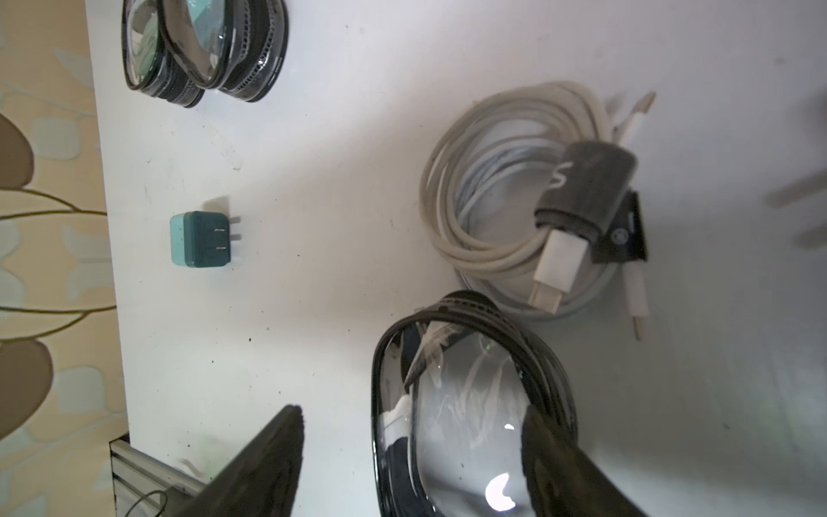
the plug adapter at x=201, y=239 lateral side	Left
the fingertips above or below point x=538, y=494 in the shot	Above
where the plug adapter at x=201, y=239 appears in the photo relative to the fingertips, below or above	Above
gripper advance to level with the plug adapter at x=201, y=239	5.5in
